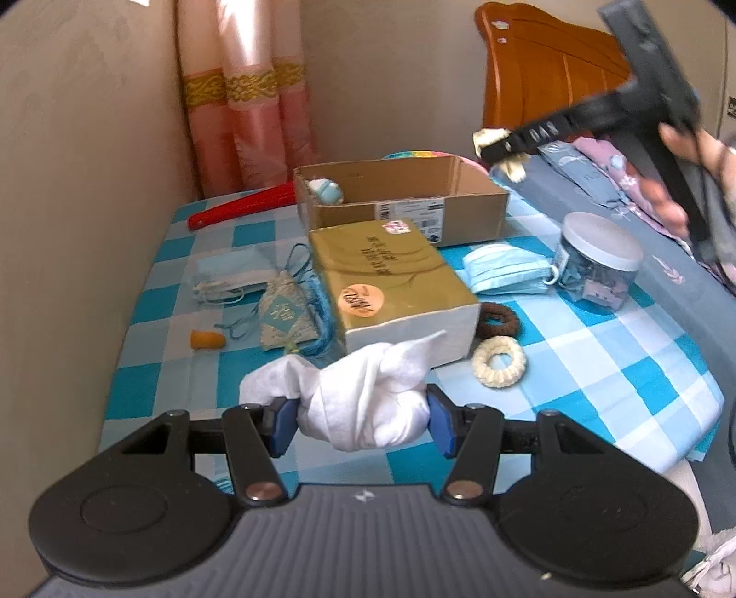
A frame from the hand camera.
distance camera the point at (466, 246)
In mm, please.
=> ~390 mm
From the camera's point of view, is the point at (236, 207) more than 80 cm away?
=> no
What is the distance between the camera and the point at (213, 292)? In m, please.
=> ~0.305 m
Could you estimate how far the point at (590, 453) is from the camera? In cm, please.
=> ~6.9 cm
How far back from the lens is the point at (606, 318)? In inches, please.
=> ~11.6 in
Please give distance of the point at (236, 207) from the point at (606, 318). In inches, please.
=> ~19.4 in
